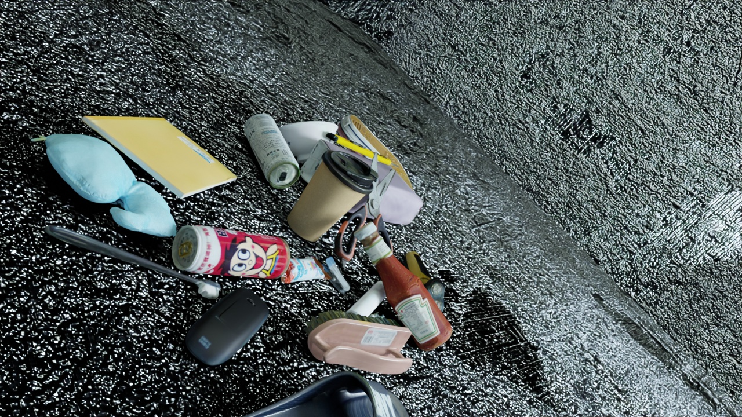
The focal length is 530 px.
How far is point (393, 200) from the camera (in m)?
0.950
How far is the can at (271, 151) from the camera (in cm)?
91.5
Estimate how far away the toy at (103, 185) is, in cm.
57.5
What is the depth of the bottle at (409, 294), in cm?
78.9
